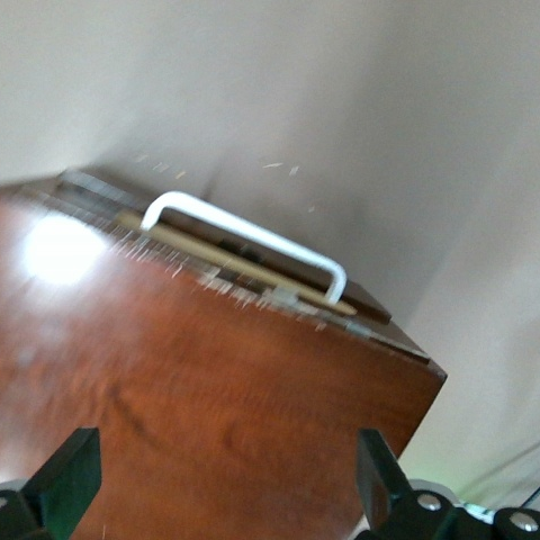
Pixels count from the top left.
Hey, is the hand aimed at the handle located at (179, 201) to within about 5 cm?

no

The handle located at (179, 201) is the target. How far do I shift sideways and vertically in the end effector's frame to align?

4.7 cm left / 10.2 cm up

